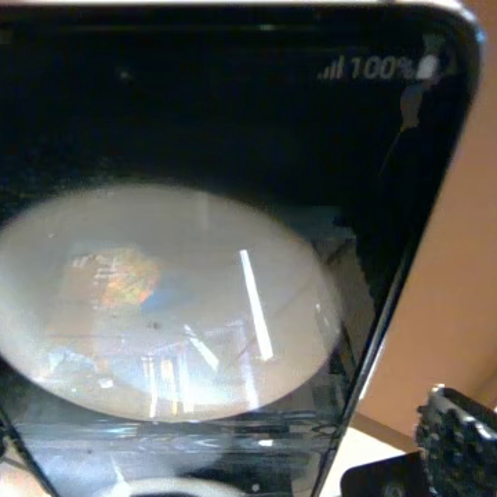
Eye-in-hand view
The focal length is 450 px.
Query: You're trying to reach the phone near <138, 177>. Move left or right?
Result: left
